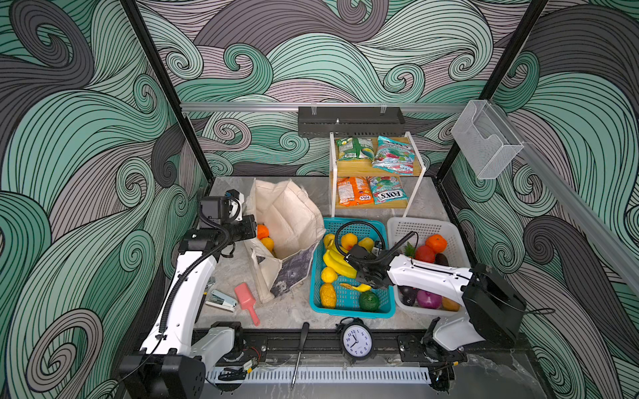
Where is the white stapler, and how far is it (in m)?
(218, 299), 0.832 m
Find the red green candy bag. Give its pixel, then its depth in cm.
(392, 156), 78.2 cm
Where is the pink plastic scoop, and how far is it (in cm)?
(247, 298), 83.0 cm
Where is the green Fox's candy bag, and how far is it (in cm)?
(384, 189), 93.3 cm
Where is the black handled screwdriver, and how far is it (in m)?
(306, 325), 0.780 m
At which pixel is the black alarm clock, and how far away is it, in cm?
(356, 341), 74.2 cm
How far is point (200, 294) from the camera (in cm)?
46.7
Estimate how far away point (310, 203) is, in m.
0.903
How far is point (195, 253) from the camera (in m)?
0.488
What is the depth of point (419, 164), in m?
0.772
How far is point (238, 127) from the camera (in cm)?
106.6
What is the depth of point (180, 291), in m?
0.439
